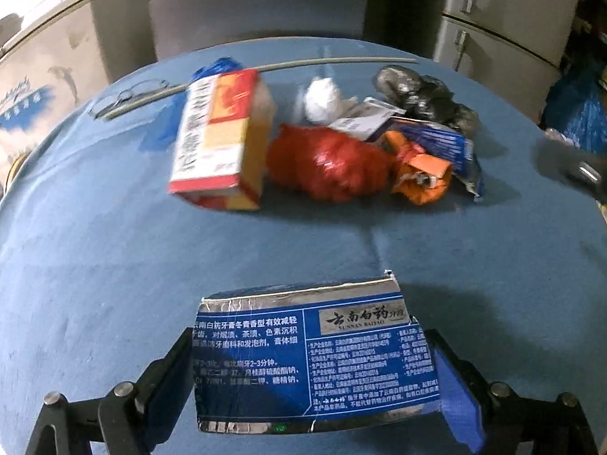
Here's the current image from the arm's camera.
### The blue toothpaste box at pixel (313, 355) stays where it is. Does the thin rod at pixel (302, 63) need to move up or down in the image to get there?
down

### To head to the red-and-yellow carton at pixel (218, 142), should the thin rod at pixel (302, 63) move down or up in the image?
down

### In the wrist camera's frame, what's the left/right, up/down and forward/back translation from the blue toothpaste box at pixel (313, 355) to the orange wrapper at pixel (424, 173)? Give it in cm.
right 8.0 cm, then up 9.2 cm, then forward 8.7 cm

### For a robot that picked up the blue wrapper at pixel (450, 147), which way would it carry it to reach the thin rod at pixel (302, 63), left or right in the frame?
left

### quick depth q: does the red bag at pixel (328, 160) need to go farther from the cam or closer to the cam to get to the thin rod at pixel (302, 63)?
farther

